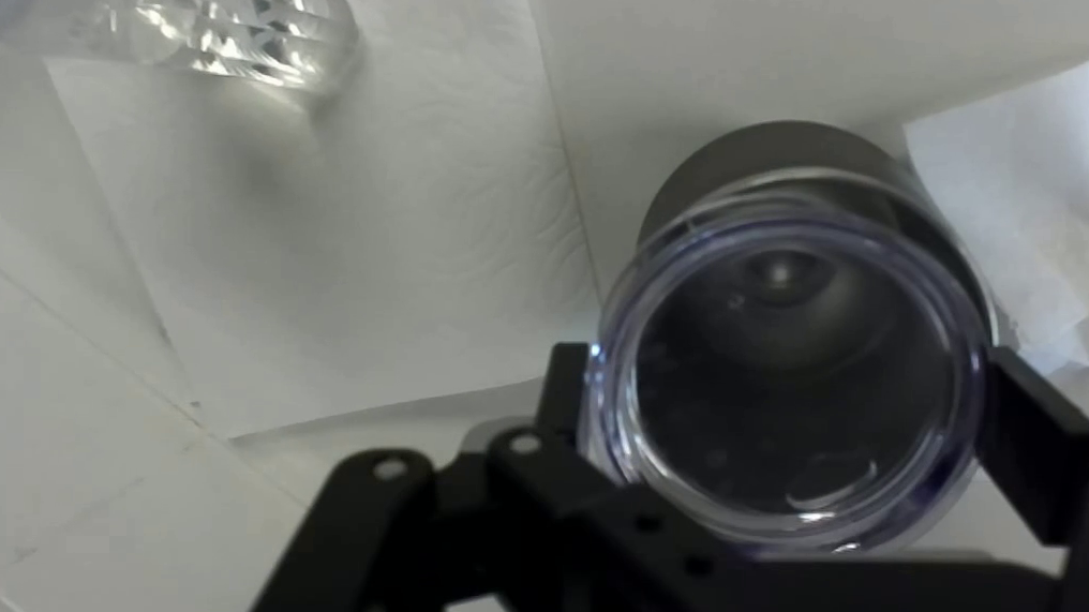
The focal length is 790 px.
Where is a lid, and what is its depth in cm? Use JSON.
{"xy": [788, 382], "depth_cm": 18.3}
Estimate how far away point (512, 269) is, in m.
0.289
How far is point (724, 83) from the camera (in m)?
0.261
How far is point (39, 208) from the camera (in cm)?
31.7
